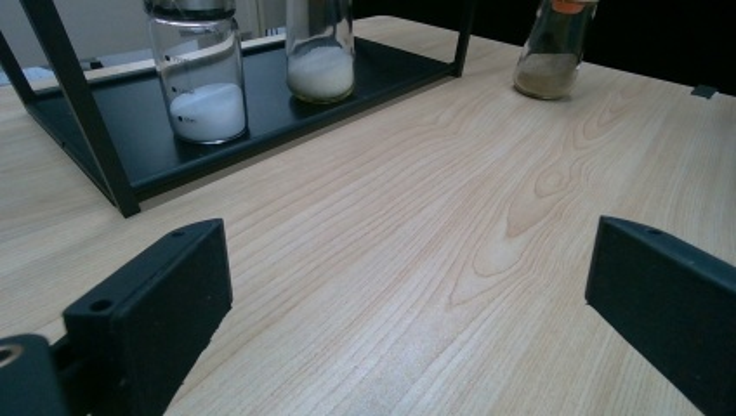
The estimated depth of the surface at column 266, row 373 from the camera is 15.3 cm.
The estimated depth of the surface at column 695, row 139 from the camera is 36.3 cm.
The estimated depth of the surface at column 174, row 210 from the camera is 23.6 cm.
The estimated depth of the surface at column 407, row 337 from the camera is 17.2 cm.
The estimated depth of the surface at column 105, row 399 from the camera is 5.9 cm.
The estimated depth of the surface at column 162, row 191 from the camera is 24.7 cm.
